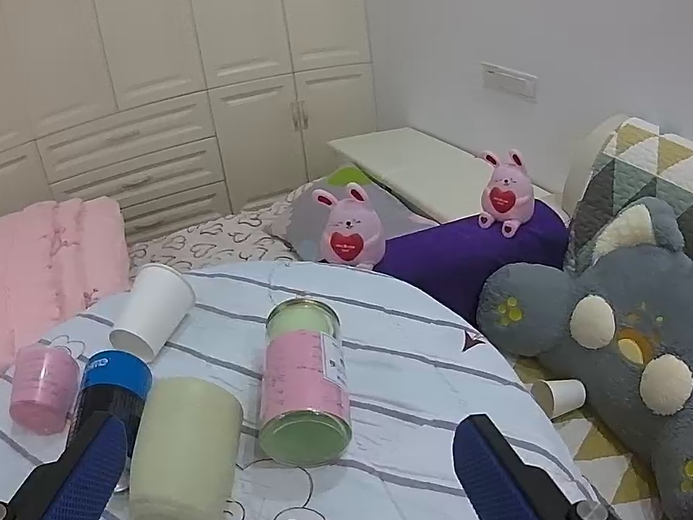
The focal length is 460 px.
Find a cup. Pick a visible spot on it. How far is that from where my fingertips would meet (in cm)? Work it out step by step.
Where the fingertips would meet: at (290, 424), depth ≈ 12.9 cm
Cup: at (160, 299), depth ≈ 46.1 cm
Forward = object depth − fingertip depth = 46.1 − 12.9 = 33.2 cm
Right of the fingertips ≈ -13.0 cm
Down from the fingertips ≈ -3.5 cm
Total distance = √(forward² + right² + down²) = √(33.2² + (-13.0)² + (-3.5)²) = 35.8 cm
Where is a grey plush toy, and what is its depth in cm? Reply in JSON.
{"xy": [661, 332], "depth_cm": 53.9}
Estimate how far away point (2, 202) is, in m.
1.783
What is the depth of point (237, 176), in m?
2.098
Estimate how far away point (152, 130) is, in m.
1.869
